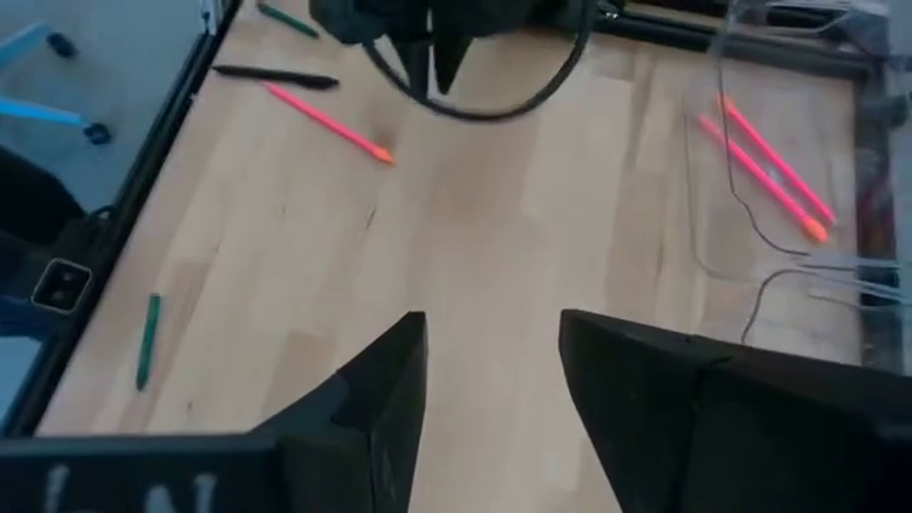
what depth is the pink pencil at x=381, y=154 at
(Unit: centimetres) Tell me briefly.
Answer: Seen from the camera, the pink pencil at x=381, y=154 lies at a depth of 48.4 cm.
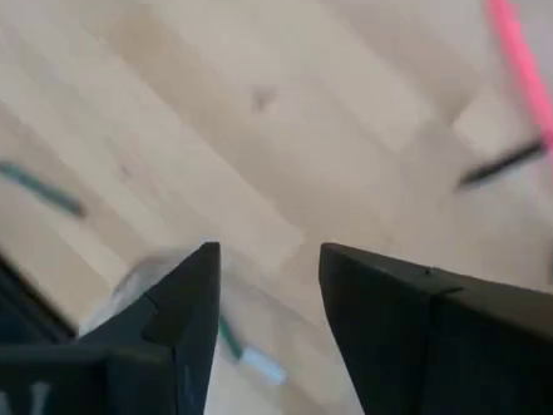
what depth is the pink pencil at
(Unit: centimetres) Tell me briefly.
Answer: Seen from the camera, the pink pencil lies at a depth of 31.0 cm.
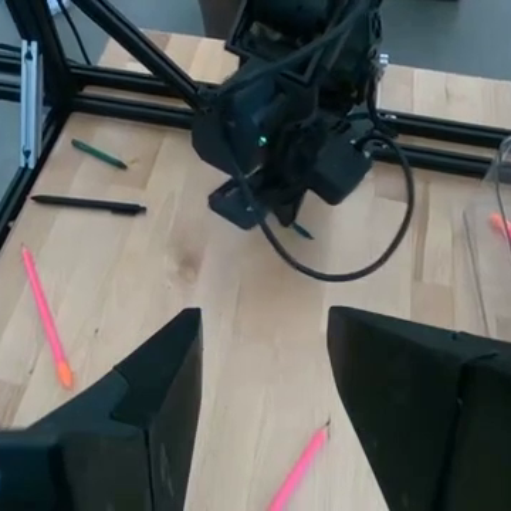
what depth is the pink stick at x=293, y=480 at
(Unit: centimetres) Tell me briefly.
Answer: Seen from the camera, the pink stick at x=293, y=480 lies at a depth of 42.0 cm.
